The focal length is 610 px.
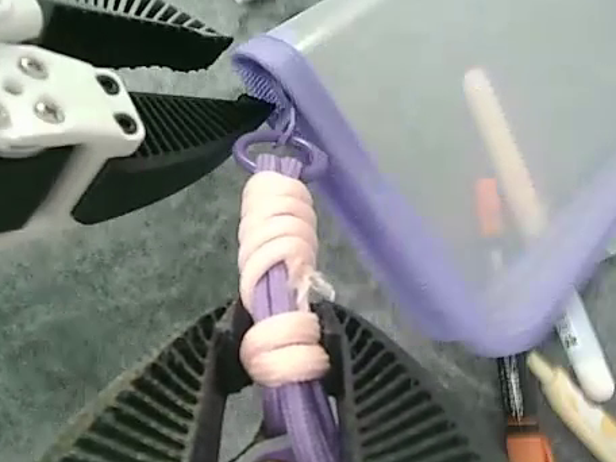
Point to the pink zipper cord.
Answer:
[276, 231]

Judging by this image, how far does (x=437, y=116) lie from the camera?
19.6 cm

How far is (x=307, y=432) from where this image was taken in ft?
0.372

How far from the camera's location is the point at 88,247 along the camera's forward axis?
0.244 metres

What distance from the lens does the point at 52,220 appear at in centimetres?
14.3

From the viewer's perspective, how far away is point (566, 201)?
0.229m

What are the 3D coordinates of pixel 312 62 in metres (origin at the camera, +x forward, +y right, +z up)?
(0.172, 0.001, 0.048)

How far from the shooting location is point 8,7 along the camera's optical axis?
0.385 feet

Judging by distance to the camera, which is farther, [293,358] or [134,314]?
[134,314]

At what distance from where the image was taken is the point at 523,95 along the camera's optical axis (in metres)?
0.217

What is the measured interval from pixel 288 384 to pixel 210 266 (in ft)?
0.430

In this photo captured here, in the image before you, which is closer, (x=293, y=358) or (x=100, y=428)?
(x=100, y=428)

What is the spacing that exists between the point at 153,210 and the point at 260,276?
0.441ft

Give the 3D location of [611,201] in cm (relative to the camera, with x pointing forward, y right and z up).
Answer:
(23.5, 11.8, 1.1)

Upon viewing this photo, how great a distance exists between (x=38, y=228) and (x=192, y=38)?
2.59 inches

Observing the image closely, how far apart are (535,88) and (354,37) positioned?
0.081 m

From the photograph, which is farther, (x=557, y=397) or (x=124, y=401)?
(x=557, y=397)

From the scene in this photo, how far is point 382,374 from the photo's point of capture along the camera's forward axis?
10.5cm
